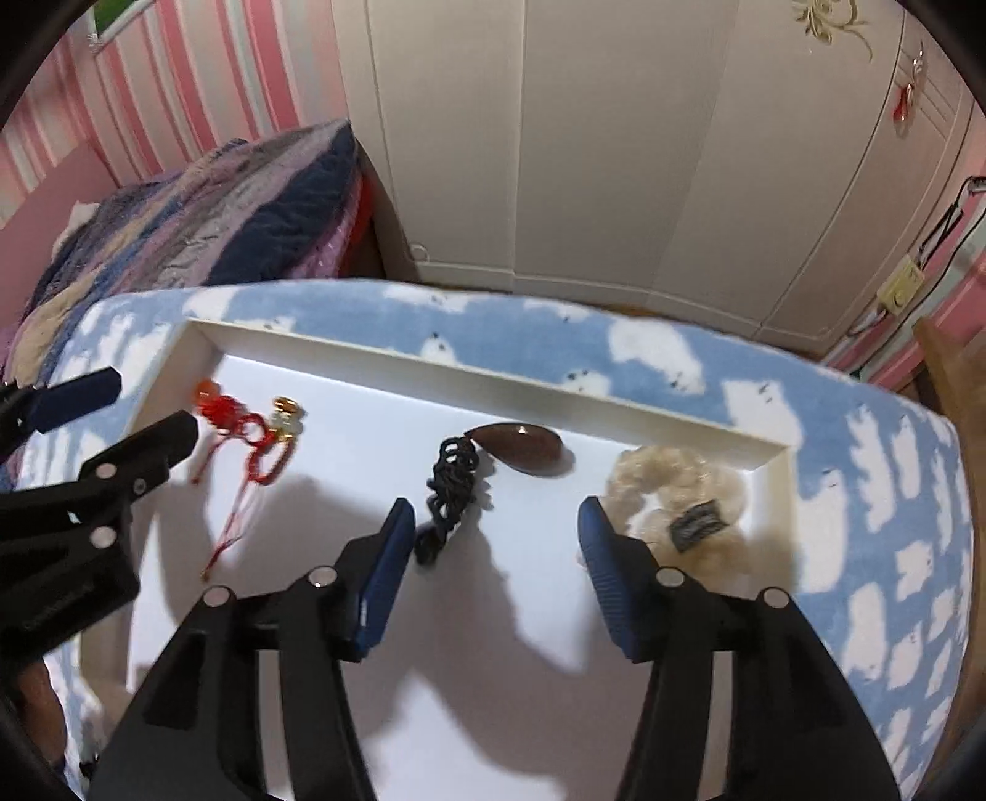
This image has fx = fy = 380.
<question>left or right: which way does the dark brown drop-shaped pendant go to reach the cream fluffy scrunchie?</question>
<answer>Right.</answer>
<question>Would the dark brown drop-shaped pendant be narrow enough to fit between fingers spread 0.9 cm apart? (yes/no)</question>
<answer>No.</answer>
